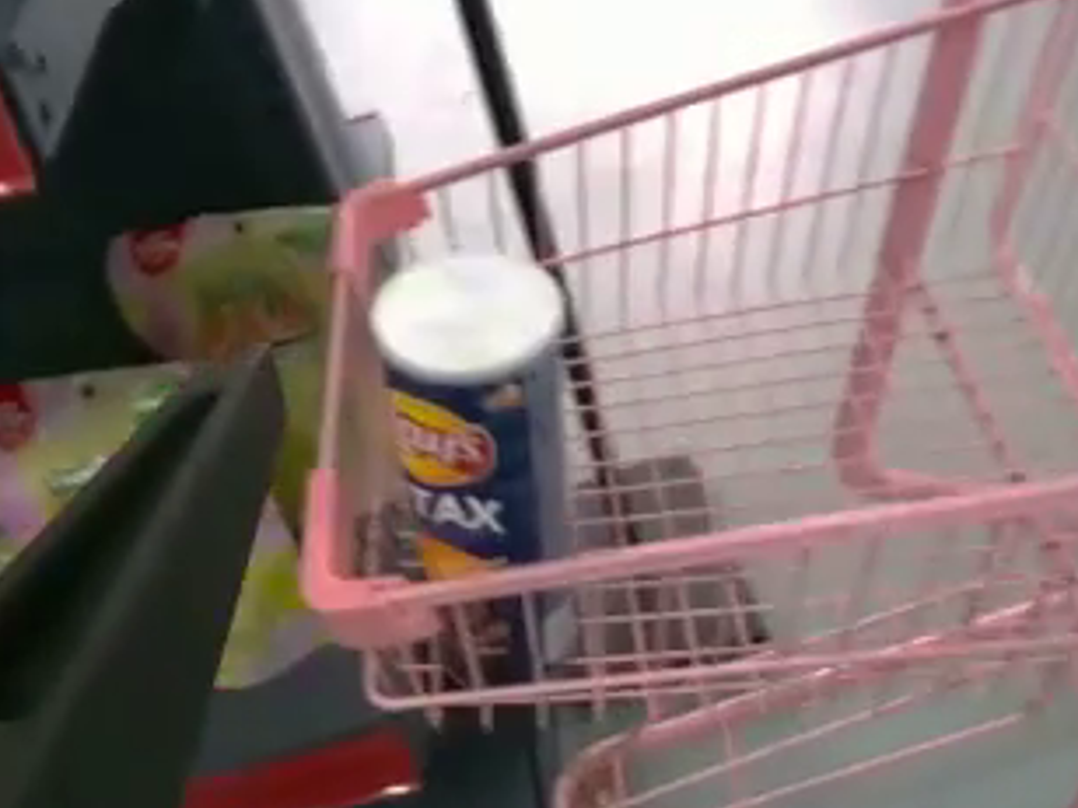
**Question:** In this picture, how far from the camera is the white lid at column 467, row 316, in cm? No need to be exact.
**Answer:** Approx. 41 cm.

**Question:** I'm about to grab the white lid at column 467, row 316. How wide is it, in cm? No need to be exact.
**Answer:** Approx. 7 cm.

